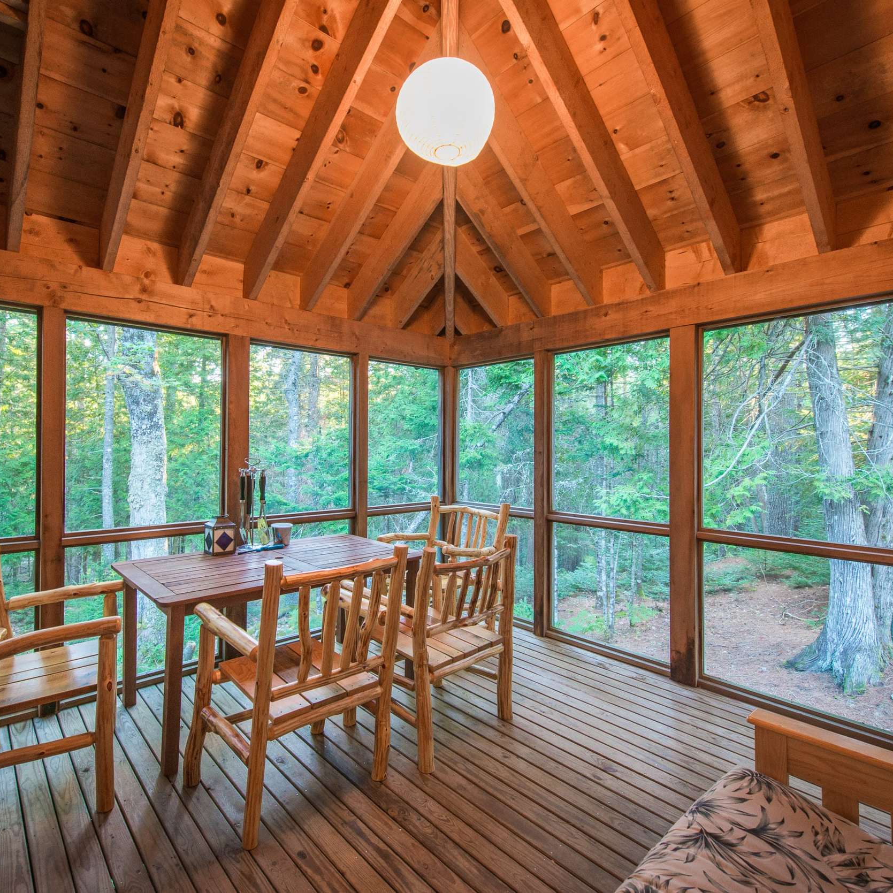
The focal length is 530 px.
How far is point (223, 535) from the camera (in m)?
3.152
